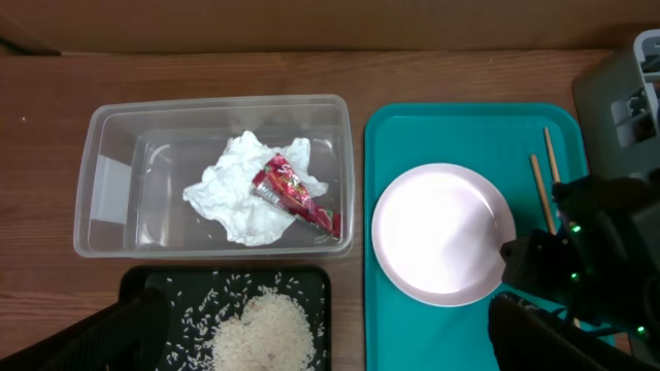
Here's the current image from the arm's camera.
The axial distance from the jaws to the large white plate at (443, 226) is 31.7 centimetres.
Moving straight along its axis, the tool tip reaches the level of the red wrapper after 31.1 centimetres.
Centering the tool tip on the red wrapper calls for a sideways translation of 6.4 centimetres to the left.
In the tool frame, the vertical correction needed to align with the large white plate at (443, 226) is 17.9 centimetres down.
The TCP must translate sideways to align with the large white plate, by 15.4 centimetres to the right.
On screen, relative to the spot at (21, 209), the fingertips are lower.
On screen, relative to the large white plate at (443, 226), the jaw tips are lower.
